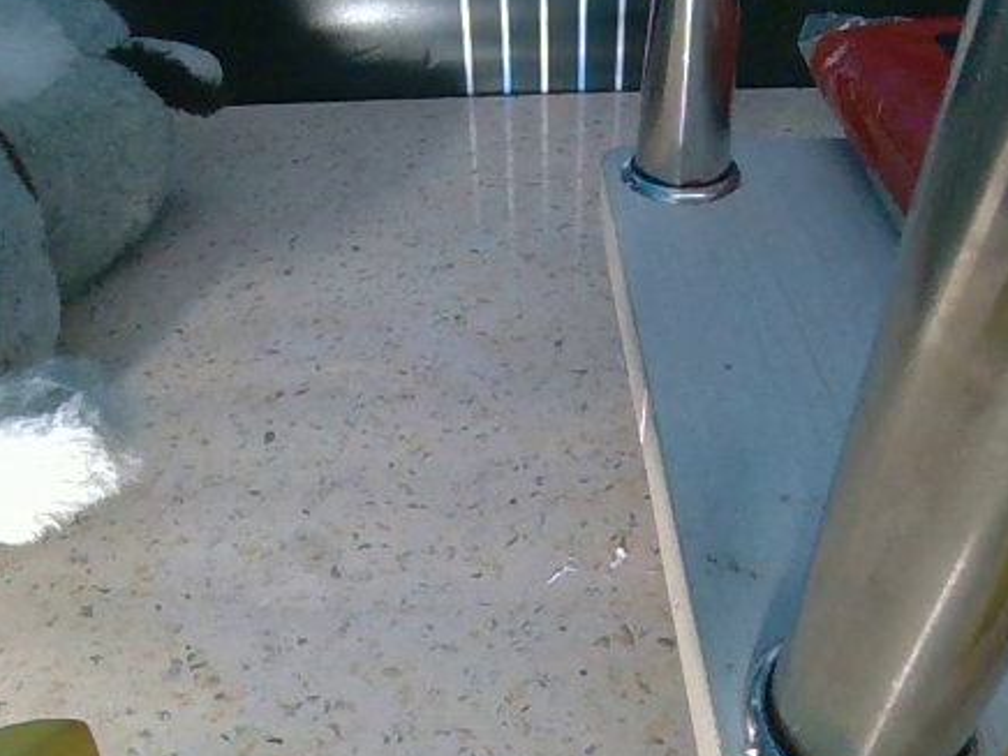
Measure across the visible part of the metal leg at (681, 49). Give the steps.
Actual span ~ 2.3 cm
Opposite edges: (649, 49), (737, 49)
Span in pixels = 737 - 649 = 88 px
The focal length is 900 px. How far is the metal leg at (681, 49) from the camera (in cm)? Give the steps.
Depth = focal length * actual span / span in pixels = 900 * 2.3 / 88 = 23.5 cm
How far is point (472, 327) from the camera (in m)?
0.300
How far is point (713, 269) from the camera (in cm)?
20.7
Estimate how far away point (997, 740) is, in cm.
12.2
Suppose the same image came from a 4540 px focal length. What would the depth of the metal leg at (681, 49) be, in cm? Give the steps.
Depth = focal length * actual span / span in pixels = 4540 * 2.3 / 88 = 118.7 cm
